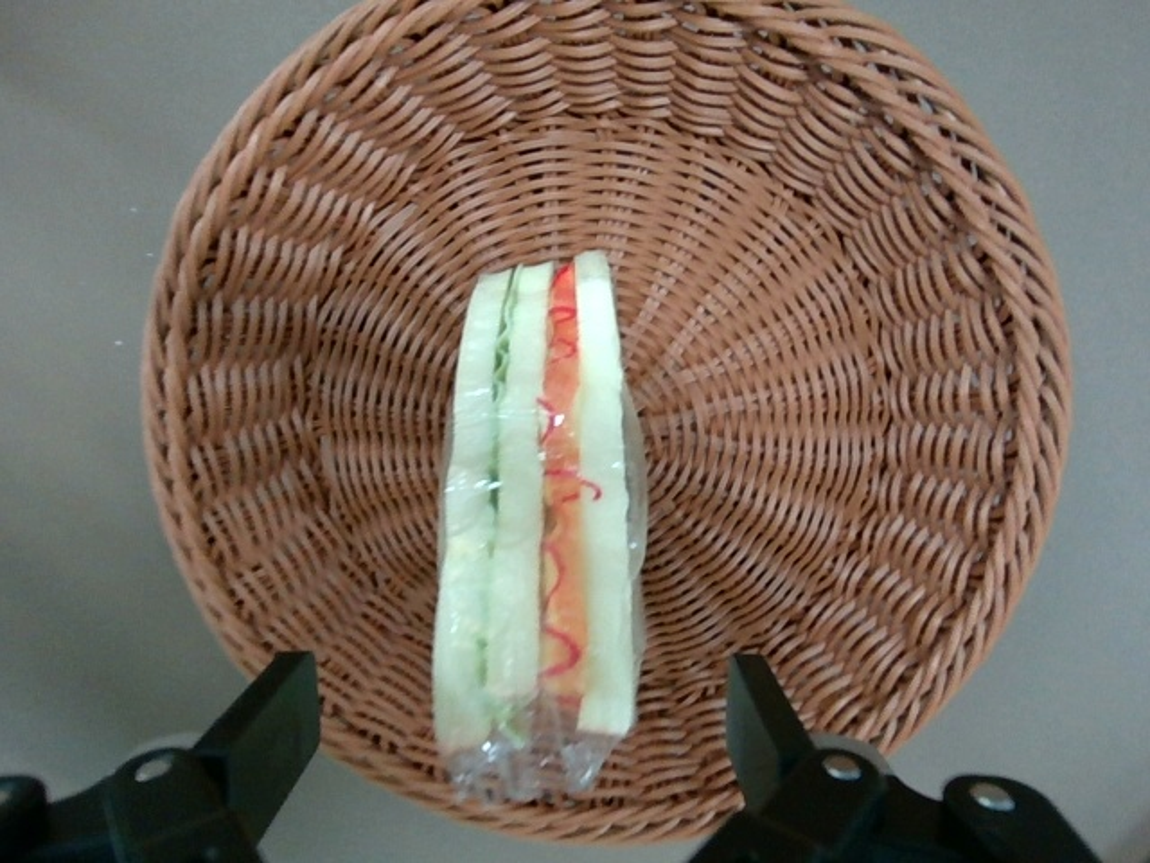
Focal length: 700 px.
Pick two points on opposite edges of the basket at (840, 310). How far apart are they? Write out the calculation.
Physical size: about 28.9 cm
Edges: (144, 420), (1066, 420)
Apparent size = 1066 - 144 = 922 px
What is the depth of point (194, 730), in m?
0.316
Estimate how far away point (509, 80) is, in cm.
22.3
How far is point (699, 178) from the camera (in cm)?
24.1
